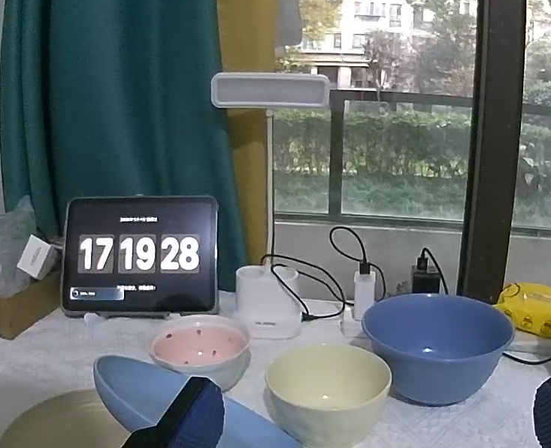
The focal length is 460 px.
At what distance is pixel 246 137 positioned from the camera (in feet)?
2.171

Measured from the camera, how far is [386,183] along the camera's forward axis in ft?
2.585

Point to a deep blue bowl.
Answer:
[437, 346]

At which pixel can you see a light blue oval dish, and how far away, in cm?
[249, 440], 38.9 cm

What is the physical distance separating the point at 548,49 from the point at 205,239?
2.109 feet

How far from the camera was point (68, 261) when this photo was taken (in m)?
0.665

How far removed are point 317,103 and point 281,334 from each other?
0.311m

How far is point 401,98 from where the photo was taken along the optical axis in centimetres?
74.0

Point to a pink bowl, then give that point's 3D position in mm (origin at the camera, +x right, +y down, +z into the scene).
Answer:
[201,349], at (-95, 151, 548)

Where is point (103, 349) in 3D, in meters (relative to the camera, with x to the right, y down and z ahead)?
(-0.237, 0.160, 0.577)

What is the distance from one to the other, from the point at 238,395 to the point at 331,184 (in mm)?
437

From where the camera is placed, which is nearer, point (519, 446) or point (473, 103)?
point (519, 446)

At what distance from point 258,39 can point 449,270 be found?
52.4 cm

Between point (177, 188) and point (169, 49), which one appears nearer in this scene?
point (169, 49)

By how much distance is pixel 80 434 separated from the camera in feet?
1.314

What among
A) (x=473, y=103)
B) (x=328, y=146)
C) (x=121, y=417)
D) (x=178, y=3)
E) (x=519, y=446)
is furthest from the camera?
(x=328, y=146)

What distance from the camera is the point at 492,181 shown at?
679 millimetres

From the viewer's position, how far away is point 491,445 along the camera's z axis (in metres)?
0.367

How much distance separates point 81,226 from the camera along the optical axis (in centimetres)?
68.1

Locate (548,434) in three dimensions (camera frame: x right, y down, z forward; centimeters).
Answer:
(6.2, 5.0, 8.7)

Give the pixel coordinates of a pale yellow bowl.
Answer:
(328, 395)
